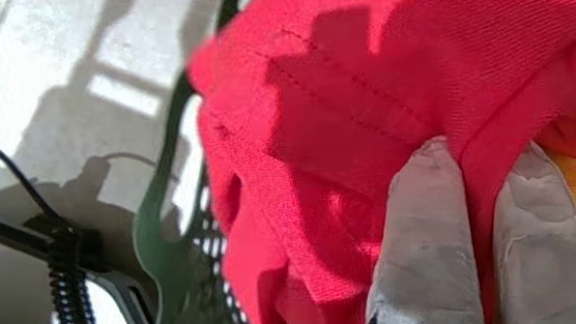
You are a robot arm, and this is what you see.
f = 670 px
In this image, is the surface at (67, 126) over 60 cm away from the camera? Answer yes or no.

yes

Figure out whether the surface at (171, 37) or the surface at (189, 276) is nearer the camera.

the surface at (189, 276)

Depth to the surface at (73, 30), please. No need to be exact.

roughly 85 cm

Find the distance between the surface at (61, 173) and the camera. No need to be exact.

roughly 83 cm

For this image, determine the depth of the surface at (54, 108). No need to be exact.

roughly 84 cm

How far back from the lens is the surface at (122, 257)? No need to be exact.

roughly 80 cm

